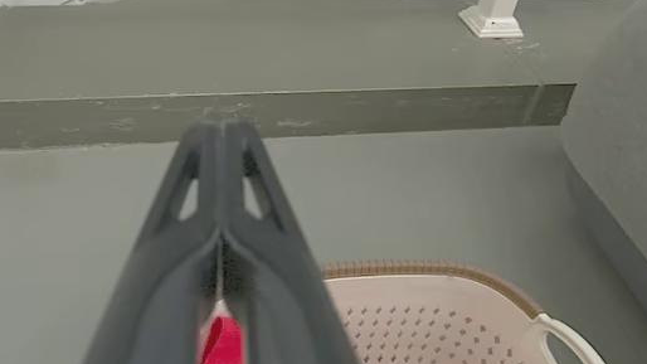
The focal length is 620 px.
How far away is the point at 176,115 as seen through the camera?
2.464 feet

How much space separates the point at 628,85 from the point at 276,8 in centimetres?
49.9

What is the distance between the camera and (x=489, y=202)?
0.799 meters

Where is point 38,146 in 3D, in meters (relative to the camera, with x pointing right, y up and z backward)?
(-0.357, 0.041, -0.726)

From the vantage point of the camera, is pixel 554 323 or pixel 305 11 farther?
pixel 305 11

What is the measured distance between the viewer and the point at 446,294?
54.1cm

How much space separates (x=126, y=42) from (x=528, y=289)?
573 millimetres

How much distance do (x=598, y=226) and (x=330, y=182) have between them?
284 millimetres

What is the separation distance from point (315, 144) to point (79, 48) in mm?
344

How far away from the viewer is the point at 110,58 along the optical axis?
0.774 metres

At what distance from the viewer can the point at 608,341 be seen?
0.676m

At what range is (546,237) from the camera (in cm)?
77.2

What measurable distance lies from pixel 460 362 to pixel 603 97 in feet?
0.976

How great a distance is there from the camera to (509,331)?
0.531 m

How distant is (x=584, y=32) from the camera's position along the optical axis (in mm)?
1008

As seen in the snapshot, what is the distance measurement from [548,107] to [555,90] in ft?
0.092

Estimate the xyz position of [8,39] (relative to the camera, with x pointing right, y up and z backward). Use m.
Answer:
(-0.431, 0.194, -0.771)

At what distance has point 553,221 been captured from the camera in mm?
792

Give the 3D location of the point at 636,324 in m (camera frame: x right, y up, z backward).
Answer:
(0.305, -0.138, -0.698)

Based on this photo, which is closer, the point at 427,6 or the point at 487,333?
the point at 487,333

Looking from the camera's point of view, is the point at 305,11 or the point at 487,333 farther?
the point at 305,11
